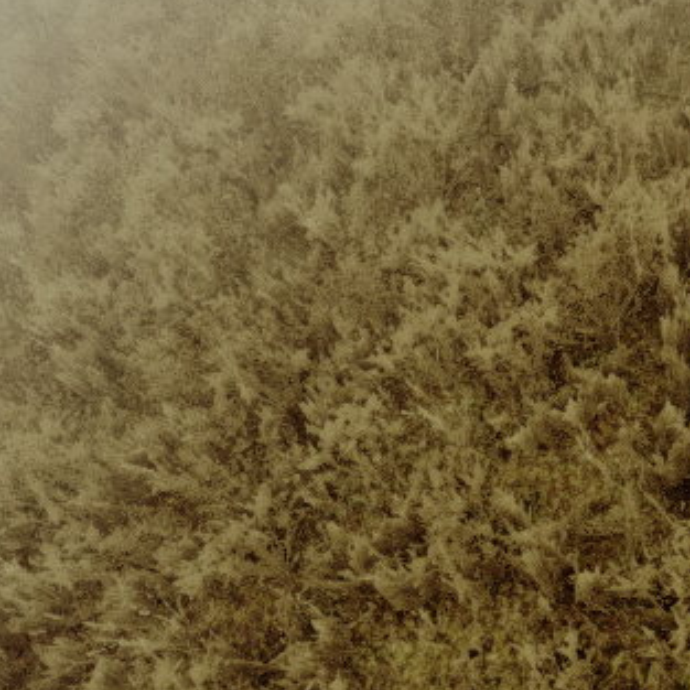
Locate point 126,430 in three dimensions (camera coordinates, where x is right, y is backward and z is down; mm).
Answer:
(-1187, -4254, 517)

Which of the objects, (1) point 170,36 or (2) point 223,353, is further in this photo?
(1) point 170,36

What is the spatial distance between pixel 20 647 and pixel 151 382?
167cm

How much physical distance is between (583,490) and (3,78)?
7.50 meters

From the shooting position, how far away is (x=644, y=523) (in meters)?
2.67

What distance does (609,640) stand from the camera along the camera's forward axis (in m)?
2.61

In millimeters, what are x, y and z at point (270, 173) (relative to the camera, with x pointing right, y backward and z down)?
(-510, -5805, -1274)

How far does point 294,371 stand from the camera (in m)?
3.93

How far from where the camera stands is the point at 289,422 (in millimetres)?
4078

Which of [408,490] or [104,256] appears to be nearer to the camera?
[408,490]

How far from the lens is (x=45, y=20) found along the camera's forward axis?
367 inches

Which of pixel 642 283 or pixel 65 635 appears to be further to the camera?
pixel 65 635

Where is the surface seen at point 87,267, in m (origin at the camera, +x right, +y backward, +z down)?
(-1.80, -5.69, -0.51)

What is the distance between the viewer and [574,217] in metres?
4.06

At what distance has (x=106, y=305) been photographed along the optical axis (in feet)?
17.1

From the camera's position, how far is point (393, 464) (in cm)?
336

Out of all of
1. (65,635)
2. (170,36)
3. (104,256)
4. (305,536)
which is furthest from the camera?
(170,36)

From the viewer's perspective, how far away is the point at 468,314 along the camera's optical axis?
3.45m

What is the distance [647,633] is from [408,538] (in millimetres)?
1242

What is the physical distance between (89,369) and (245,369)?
1.40 metres

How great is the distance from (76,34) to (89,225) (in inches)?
109

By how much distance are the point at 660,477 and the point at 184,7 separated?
669 cm

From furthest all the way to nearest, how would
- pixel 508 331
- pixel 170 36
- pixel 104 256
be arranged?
pixel 170 36, pixel 104 256, pixel 508 331
